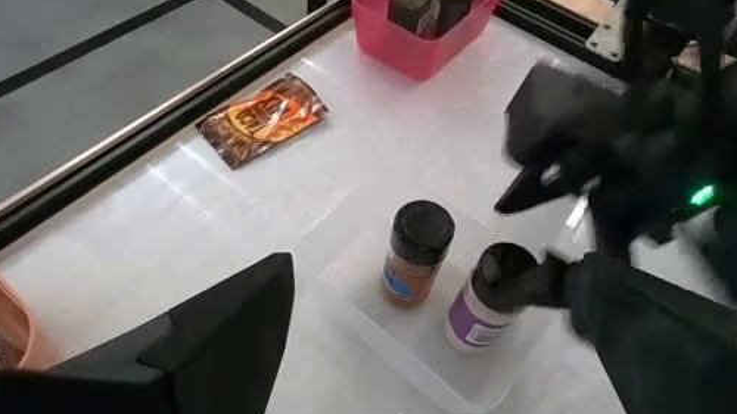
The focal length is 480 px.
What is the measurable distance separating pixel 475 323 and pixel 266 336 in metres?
0.28

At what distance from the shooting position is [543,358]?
40.2 centimetres

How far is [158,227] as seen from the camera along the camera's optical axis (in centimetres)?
44.9

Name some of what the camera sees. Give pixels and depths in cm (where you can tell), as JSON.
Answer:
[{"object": "small clear tray", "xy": [425, 358]}, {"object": "purple-labelled jar", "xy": [485, 299], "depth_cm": 32.2}]

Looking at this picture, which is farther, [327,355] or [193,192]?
[193,192]

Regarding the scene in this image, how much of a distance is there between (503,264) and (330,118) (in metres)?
0.29

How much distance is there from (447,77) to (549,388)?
381mm

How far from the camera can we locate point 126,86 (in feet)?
5.67

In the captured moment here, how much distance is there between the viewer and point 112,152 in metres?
0.48

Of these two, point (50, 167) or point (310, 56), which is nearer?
point (310, 56)

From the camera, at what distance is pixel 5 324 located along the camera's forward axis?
379 mm

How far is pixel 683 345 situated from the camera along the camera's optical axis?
0.07 meters

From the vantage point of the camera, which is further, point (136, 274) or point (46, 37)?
point (46, 37)

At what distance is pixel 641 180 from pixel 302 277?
0.29m

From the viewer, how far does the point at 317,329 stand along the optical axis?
406 mm

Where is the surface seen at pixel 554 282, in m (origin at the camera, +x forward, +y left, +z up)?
(0.236, -0.094, -0.038)

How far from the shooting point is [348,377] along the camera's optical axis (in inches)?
15.14

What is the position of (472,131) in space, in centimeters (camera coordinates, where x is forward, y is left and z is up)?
(54.7, -12.1, 8.7)
